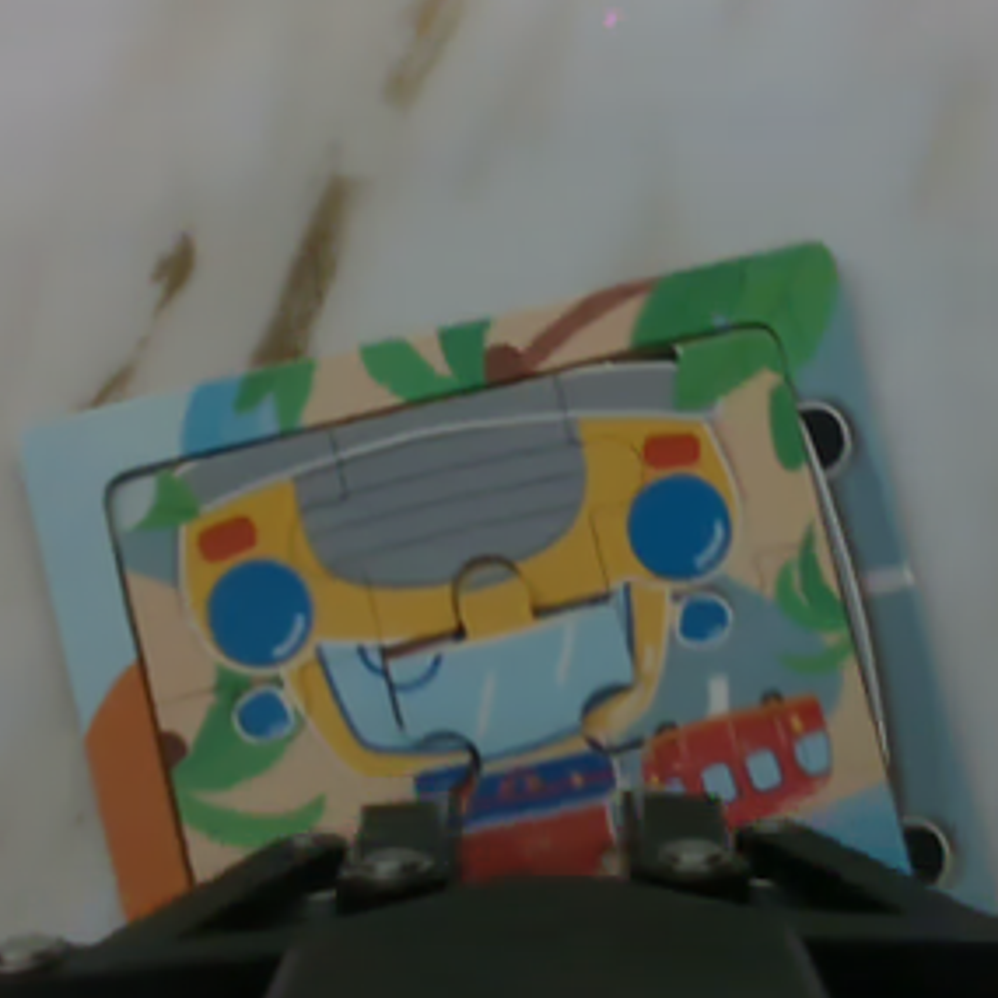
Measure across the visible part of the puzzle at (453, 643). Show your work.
Physical size ≈ 14.5 cm
Edges: (89, 725), (899, 544)
Size in pixels = √((899 - 89)² + (725 - 544)²) = 830 px
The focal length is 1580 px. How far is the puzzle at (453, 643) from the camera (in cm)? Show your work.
Distance = focal length × physical size / size in pixels = 1580 × 14.5 / 830 = 27.6 cm
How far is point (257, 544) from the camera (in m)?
0.28
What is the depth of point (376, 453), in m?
0.28
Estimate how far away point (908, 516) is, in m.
0.28
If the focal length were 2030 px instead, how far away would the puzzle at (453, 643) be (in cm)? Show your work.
Distance = focal length × physical size / size in pixels = 2030 × 14.5 / 830 = 35.5 cm
